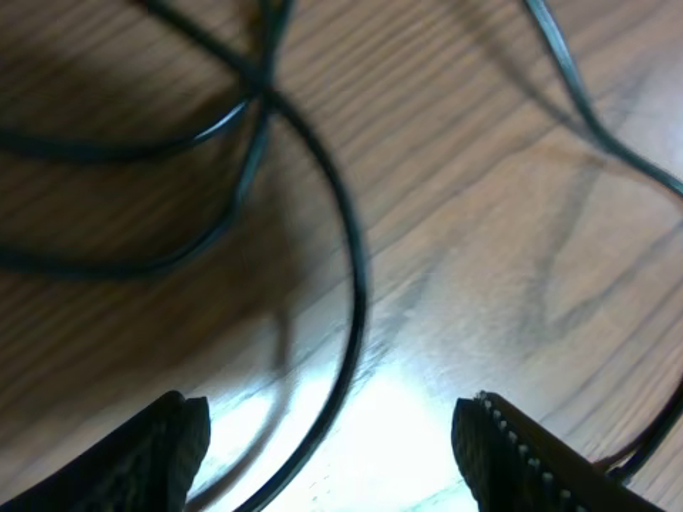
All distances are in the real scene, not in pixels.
Q: How far do you reckon point (x=527, y=29) is from point (x=655, y=400)? A rough figure will do. Write numbers in words.
A: fifteen centimetres
Q: Tell me the distance from the viewpoint to point (x=140, y=73). A rough figure will do. Write numbers in words.
A: twelve centimetres
Q: depth from camera for point (x=527, y=29)
A rough figure will do. Write numbers in words.
A: fifteen centimetres
Q: Farther one, point (x=655, y=400) or point (x=111, y=80)?
A: point (x=655, y=400)
